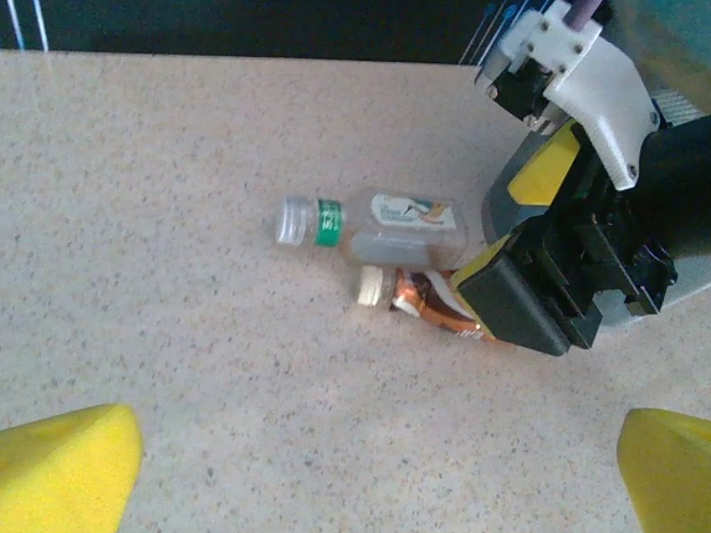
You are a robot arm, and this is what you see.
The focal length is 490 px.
Along the camera's viewing axis, pixel (555, 252) is 191 mm out.
The distance from the camera to pixel (302, 272) comes out to 412 mm.
The photo places pixel (653, 344) at a depth of 507 mm.
Pixel (265, 373) is at a depth of 357 mm.
The distance from the camera to pixel (0, 98) comes out to 406 mm.
Of pixel (596, 214) and pixel (354, 314), nearest the camera position is pixel (596, 214).
